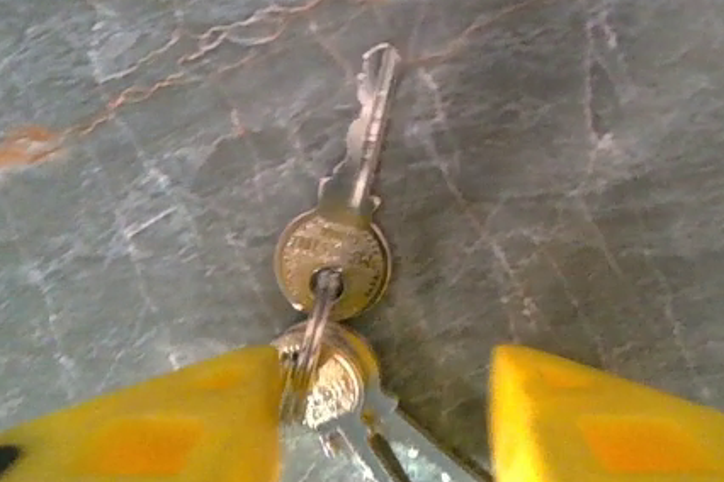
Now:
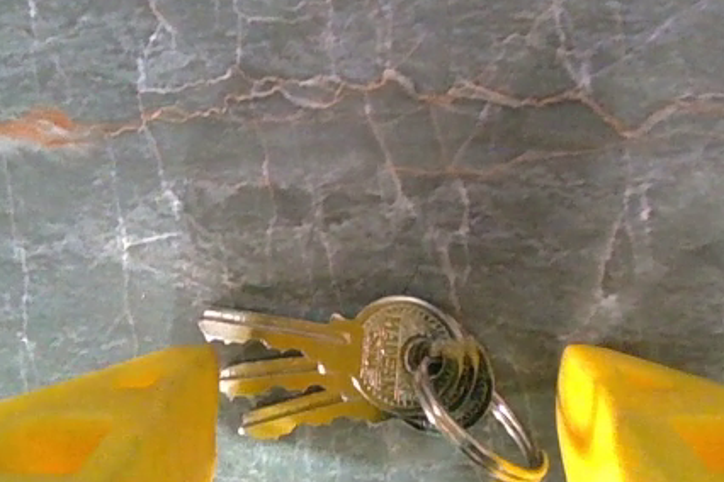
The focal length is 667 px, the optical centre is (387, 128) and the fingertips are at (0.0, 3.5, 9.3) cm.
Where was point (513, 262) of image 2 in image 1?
[498, 133]
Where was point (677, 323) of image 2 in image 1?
[680, 141]
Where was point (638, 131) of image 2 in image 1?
out of view
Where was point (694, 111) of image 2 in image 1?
out of view
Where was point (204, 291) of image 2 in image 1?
[214, 257]
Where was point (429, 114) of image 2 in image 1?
[372, 12]
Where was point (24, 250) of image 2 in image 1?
[38, 271]
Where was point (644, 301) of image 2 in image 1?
[641, 130]
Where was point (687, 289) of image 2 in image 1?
[679, 104]
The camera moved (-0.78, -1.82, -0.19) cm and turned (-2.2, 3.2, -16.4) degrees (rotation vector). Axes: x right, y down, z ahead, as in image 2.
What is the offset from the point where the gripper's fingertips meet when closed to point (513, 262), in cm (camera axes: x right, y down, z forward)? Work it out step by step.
In image 1: (498, 133)
Lens distortion: small
With the camera's turn undone = (498, 133) rotated by (2.2, -3.2, 16.4) degrees = (458, 133)
Parallax in y = 133 - 262 = -129 px
Pixels from centre = 133 - 128 = 5 px
Depth = (focal length * move down - pixels from centre * move ahead) / parallax = (667 * (-1.82) - 5 * (-0.19)) / (-129) = (-1213.94 - (-0.95)) / (-129) = -1212.99 / (-129) = 9.4 cm
Right of the camera = (x - centre x) * depth / focal length = (513 - 387) * 9.4 / 667 = 1.8 cm
Down from the camera = (y - centre y) * depth / focal length = (262 - 128) * 9.4 / 667 = 1.9 cm
Offset = (right, down, depth) - fingertips = (1.8, 1.9, 9.4) - (0.0, 3.5, 9.3) = (1.8, -1.6, 0.1) cm
Would closing now pinch that exact spot? maybe
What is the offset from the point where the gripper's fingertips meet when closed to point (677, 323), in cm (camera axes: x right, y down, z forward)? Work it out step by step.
In image 1: (680, 141)
Lens distortion: small
With the camera's turn undone = (680, 141) rotated by (2.2, -3.2, 16.4) degrees = (625, 191)
Parallax in y = 191 - 323 = -132 px
Pixels from centre = 191 - 128 = 63 px
Depth = (focal length * move down - pixels from centre * move ahead) / parallax = (667 * (-1.82) - 63 * (-0.19)) / (-132) = (-1213.94 - (-11.97)) / (-132) = -1201.97 / (-132) = 9.1 cm
Right of the camera = (x - centre x) * depth / focal length = (677 - 387) * 9.1 / 667 = 4.0 cm
Down from the camera = (y - centre y) * depth / focal length = (323 - 128) * 9.1 / 667 = 2.7 cm
Offset = (right, down, depth) - fingertips = (4.0, 2.7, 9.1) - (0.0, 3.5, 9.3) = (4.0, -0.8, -0.2) cm
Would closing now pinch that exact spot? maybe
